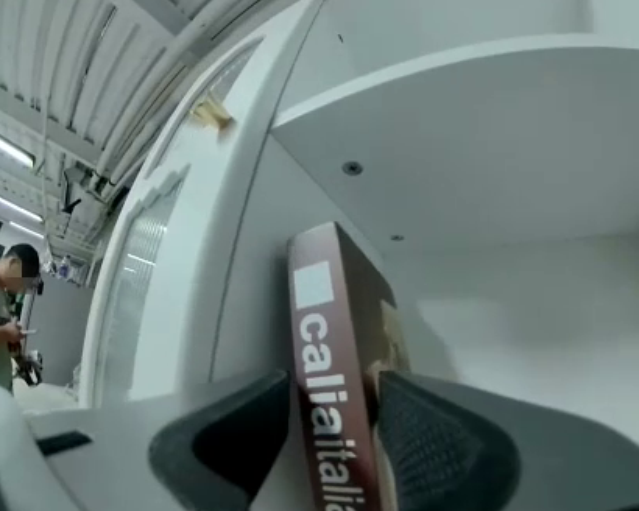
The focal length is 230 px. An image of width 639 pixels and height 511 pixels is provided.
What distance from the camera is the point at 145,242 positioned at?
0.19 metres

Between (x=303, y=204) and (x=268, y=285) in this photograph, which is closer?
(x=268, y=285)

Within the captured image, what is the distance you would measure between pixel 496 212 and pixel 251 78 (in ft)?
0.80

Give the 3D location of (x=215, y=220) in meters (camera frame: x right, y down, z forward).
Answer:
(-0.050, -0.017, 0.108)

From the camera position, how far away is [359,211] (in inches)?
8.62

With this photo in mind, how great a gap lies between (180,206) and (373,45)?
0.38 m

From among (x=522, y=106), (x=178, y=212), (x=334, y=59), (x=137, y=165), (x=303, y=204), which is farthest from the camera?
(x=137, y=165)

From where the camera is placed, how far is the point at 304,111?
0.415ft

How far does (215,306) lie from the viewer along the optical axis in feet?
0.33

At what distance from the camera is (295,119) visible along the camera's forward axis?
130mm

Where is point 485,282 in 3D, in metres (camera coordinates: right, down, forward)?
(0.196, 0.032, 0.243)

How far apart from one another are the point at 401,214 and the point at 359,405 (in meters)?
0.17

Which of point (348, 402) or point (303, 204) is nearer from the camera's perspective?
point (348, 402)

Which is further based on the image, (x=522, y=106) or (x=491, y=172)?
(x=491, y=172)

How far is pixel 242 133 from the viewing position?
4.99 inches

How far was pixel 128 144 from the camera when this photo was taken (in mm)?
1632

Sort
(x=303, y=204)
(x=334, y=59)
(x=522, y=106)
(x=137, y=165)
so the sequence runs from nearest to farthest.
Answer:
(x=522, y=106)
(x=303, y=204)
(x=334, y=59)
(x=137, y=165)

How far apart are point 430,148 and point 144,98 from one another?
155.2cm

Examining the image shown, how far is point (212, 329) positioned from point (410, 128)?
151 mm

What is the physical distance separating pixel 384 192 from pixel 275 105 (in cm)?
10.8

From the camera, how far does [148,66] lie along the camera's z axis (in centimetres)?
109.3

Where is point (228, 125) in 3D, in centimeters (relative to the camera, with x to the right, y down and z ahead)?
(-6.2, -8.8, 14.2)

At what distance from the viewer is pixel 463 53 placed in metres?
0.08
